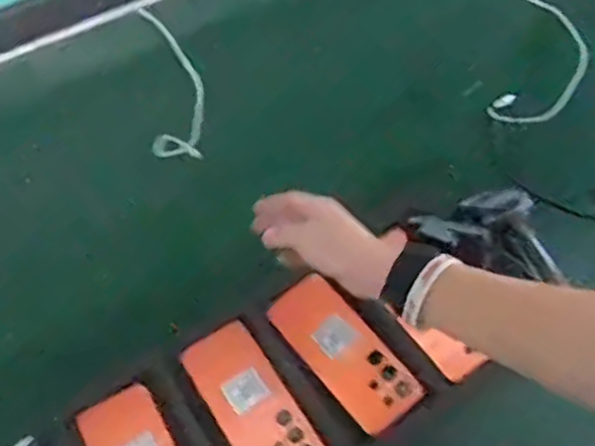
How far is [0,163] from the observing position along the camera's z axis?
690mm

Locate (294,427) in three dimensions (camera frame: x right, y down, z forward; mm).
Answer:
(-4, 202, 674)

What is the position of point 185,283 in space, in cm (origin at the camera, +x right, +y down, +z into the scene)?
(-12.4, 6.7, 73.7)

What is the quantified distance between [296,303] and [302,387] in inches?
3.43

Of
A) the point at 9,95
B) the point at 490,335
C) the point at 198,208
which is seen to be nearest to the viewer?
the point at 490,335

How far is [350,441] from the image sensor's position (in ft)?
2.244

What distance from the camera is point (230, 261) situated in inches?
29.30

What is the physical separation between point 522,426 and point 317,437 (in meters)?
0.199

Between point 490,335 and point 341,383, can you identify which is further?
point 341,383

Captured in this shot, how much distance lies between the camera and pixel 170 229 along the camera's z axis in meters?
0.735

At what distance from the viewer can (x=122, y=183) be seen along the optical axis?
2.378 feet

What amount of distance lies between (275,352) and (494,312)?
27.0 centimetres

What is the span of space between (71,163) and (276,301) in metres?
0.267

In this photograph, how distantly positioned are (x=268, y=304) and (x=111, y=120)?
0.855 feet

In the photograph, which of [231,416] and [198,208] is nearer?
[231,416]

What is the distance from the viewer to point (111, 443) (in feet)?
2.127

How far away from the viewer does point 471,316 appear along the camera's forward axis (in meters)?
0.523

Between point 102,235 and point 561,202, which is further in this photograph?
point 561,202

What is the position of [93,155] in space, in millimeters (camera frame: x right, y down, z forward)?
(-220, -73, 712)

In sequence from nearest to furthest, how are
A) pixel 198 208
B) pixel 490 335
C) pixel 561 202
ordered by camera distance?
pixel 490 335 → pixel 198 208 → pixel 561 202

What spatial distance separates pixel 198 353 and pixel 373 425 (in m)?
0.190

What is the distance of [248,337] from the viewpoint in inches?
28.14

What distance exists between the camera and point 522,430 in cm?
68.8
